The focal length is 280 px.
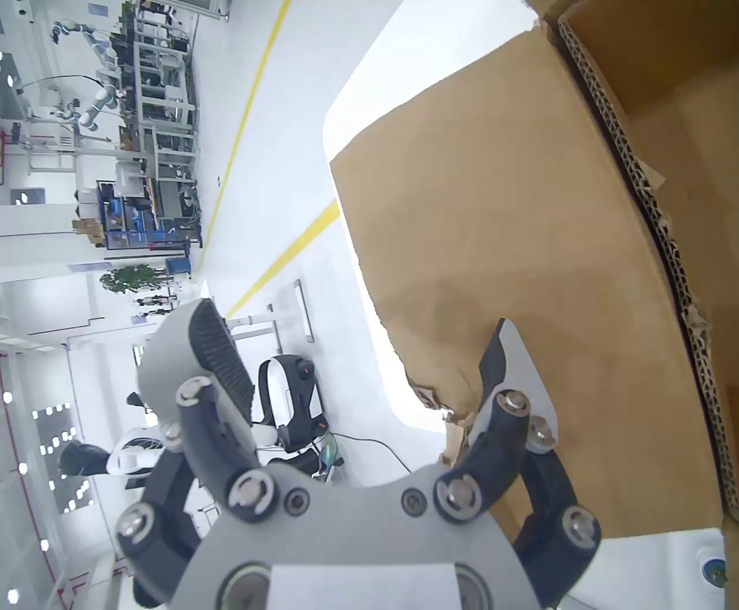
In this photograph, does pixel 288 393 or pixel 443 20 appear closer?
pixel 443 20

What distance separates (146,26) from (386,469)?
6.283m

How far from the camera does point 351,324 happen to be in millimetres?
1604

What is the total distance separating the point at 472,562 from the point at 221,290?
14.547ft

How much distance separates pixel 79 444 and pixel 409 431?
1.700 metres

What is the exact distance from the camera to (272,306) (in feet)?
8.277

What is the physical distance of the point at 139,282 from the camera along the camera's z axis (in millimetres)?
5746

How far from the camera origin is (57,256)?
14.666 ft

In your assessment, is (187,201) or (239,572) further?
(187,201)

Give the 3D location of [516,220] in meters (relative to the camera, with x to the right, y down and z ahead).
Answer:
(0.081, -0.044, 0.140)

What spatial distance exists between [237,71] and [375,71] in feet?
9.302

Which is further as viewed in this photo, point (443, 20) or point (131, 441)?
point (131, 441)

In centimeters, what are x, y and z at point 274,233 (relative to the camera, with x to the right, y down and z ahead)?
(-69.2, -59.8, 224.5)

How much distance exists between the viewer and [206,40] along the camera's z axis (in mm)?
2922

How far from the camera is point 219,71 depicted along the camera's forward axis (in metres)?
2.715

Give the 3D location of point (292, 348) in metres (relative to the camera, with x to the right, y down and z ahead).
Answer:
(-0.560, 0.343, 2.315)

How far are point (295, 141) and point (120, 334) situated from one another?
7180 mm

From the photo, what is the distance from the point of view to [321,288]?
179.6cm

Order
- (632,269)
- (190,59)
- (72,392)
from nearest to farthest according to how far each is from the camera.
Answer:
1. (632,269)
2. (190,59)
3. (72,392)

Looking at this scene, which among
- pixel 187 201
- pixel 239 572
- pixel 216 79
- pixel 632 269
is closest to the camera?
pixel 239 572

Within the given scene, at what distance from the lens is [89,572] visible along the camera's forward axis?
498.2 cm

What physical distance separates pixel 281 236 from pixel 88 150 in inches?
159.86

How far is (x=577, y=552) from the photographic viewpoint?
0.061 m
